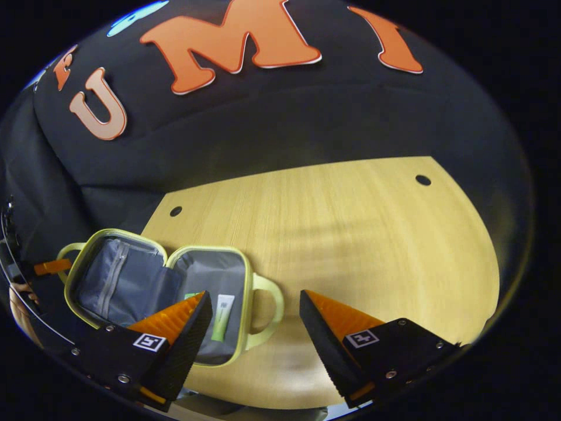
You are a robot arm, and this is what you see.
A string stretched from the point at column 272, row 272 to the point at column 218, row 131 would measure 43.7 centimeters.
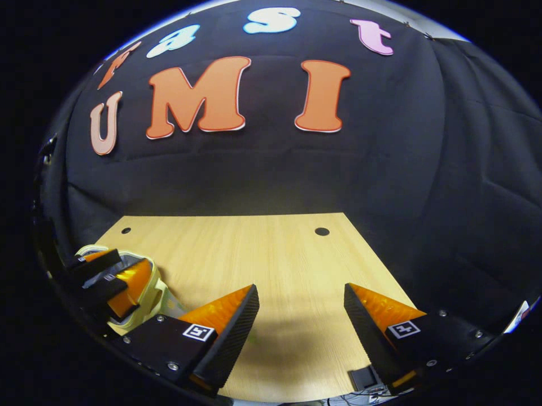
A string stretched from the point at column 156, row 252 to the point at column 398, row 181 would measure 93.6 centimeters.
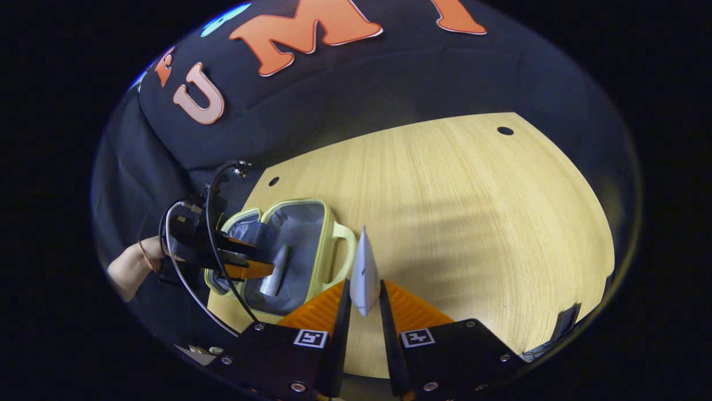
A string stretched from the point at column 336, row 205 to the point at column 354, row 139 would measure 33.4 centimeters.
